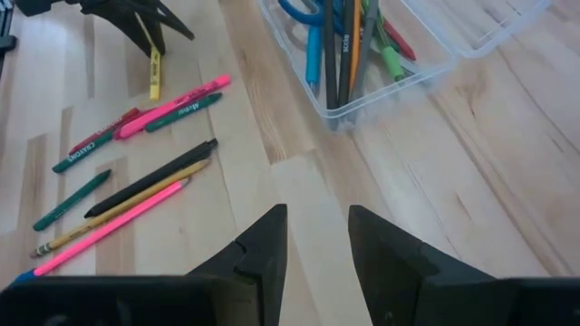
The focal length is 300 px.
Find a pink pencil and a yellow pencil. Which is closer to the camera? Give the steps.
Pink pencil: pixel (131, 127), depth ≈ 31.0 cm
Yellow pencil: pixel (51, 245), depth ≈ 27.3 cm
Compare the depths: 27.3 < 31.0
Closer: yellow pencil
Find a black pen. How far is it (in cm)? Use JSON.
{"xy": [341, 90], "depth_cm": 27.0}
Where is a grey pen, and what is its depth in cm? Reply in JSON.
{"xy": [367, 37], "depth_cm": 28.0}
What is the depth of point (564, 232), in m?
0.205
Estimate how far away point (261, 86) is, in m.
0.309
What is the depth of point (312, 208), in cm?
24.6
